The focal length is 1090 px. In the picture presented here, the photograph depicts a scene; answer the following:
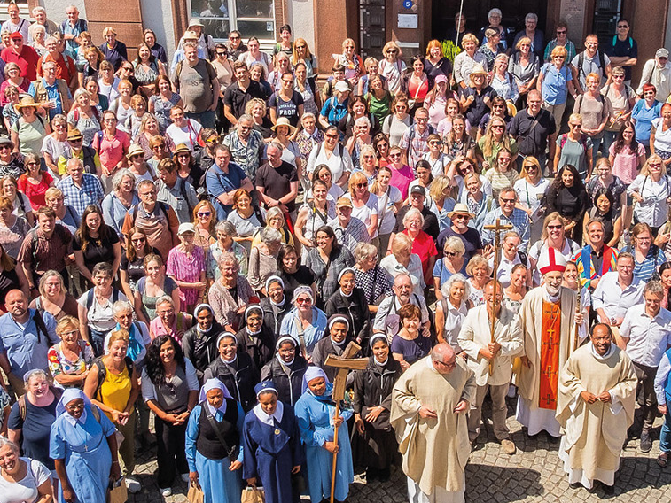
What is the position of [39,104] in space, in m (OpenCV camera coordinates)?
(-3.06, -1.53, 11.89)

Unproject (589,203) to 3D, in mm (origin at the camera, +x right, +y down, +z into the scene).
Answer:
(2374, -455, 10071)

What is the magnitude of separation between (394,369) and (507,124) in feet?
16.3

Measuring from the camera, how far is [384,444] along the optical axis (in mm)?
7853

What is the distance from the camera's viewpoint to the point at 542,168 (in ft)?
37.9

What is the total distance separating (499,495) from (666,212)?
3705 mm

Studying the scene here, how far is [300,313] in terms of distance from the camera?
25.7 feet

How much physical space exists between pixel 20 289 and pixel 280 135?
3.25 m

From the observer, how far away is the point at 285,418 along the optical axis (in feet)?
23.1

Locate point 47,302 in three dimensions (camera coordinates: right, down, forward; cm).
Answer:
(-205, 37, 816)

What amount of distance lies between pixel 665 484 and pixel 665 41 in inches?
366

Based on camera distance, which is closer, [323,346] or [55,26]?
[323,346]

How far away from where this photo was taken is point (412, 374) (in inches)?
285

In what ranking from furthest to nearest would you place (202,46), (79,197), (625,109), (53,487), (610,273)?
1. (202,46)
2. (625,109)
3. (79,197)
4. (610,273)
5. (53,487)

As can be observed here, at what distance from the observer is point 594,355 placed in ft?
24.0

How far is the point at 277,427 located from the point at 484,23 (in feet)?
36.1

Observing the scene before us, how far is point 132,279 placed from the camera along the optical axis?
913 centimetres

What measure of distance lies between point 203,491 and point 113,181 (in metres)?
4.04

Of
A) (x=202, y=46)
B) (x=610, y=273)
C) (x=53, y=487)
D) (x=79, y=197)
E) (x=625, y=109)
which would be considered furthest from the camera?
(x=202, y=46)

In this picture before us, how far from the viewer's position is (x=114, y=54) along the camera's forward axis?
15.5m

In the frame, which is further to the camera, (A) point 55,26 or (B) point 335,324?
(A) point 55,26

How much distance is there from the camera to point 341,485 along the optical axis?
7541 millimetres
